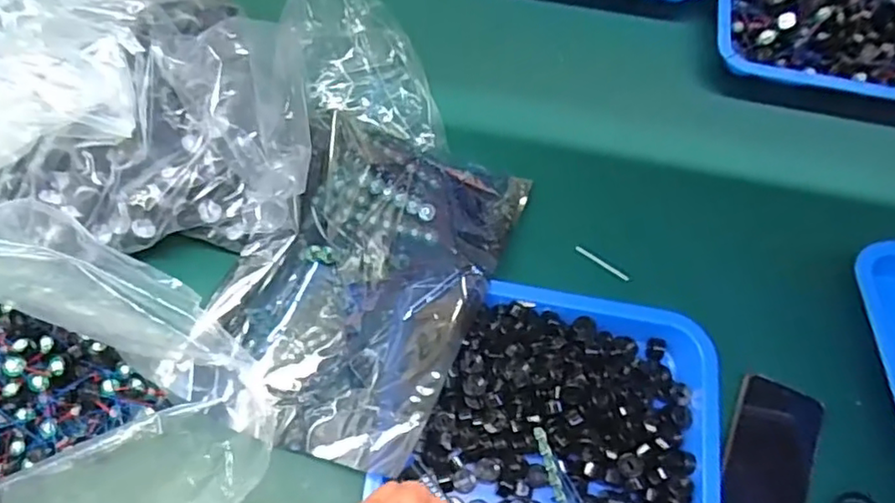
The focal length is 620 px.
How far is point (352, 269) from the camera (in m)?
0.538
